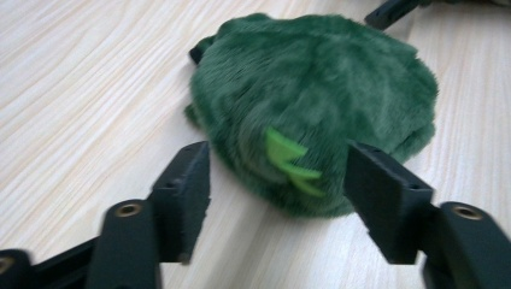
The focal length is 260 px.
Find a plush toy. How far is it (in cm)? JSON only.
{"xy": [319, 101], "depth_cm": 12.9}
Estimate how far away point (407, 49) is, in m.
0.165
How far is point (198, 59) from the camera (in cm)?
19.8
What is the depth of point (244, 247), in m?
0.156
